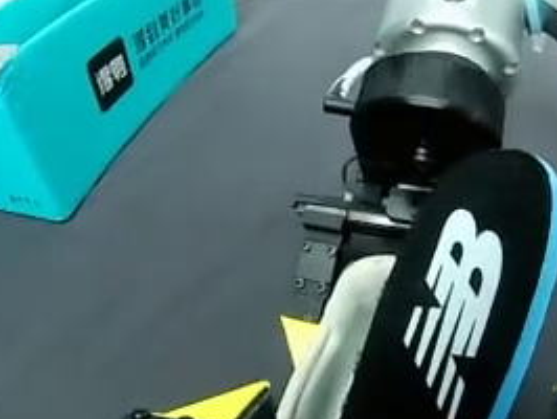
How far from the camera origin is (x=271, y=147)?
406 mm

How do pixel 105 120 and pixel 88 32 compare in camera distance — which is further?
pixel 105 120

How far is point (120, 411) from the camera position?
0.249 m

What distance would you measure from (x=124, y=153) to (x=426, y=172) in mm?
340

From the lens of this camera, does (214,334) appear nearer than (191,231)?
Yes

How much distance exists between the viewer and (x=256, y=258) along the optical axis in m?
0.316

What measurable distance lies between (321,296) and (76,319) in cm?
20.1

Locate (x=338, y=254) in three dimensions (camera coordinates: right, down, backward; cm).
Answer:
(3.1, 2.4, -23.1)

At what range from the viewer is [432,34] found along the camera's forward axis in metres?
0.224

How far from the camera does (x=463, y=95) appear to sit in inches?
6.17

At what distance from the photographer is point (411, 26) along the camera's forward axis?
23.0 cm

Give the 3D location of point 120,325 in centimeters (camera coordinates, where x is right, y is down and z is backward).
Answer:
(-11.6, 7.8, -29.4)

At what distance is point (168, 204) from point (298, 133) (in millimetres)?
138

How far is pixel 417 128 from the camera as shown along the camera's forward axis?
0.563 ft

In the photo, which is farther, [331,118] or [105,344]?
[331,118]

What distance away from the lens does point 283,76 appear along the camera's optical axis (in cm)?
49.9

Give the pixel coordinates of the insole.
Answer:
(432,340)

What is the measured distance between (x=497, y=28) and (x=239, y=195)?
23.3cm
